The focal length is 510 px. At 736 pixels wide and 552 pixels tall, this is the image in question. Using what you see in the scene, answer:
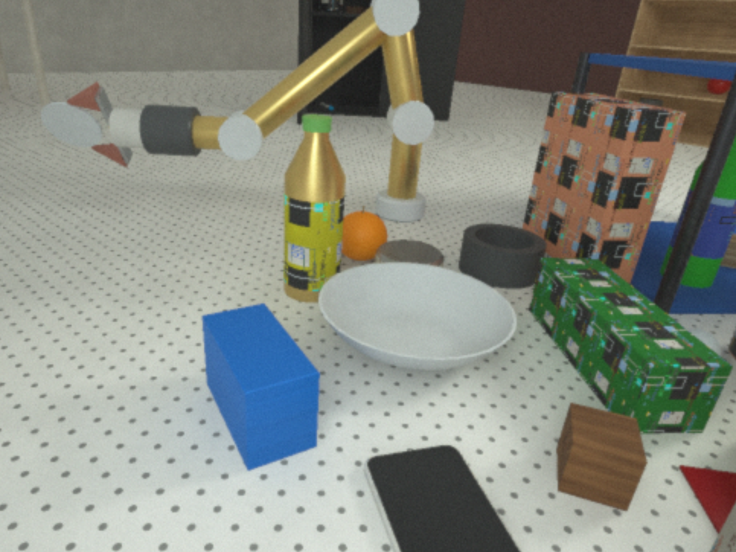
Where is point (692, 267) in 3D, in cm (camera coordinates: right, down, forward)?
(40.4, -1.1, 65.3)

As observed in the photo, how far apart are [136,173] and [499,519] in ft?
3.02

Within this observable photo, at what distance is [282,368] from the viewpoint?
348 mm

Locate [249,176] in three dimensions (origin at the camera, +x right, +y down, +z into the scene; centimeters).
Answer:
(-24.1, -20.3, 102.4)

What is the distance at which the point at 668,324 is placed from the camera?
0.45 metres

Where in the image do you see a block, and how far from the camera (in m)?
[599, 456], 0.340 m

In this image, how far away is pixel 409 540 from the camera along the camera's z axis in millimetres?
307

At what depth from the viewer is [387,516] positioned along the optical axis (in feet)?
1.05

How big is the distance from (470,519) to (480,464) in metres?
0.06

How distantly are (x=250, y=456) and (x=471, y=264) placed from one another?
0.40 m

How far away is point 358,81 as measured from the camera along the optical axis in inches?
77.39

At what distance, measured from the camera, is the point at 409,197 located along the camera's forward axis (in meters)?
0.84

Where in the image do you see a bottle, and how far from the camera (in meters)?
[313,212], 0.527 meters

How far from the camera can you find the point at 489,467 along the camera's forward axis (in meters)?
0.38

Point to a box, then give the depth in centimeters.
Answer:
(628, 346), 41.8 centimeters

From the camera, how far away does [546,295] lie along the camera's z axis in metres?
0.56
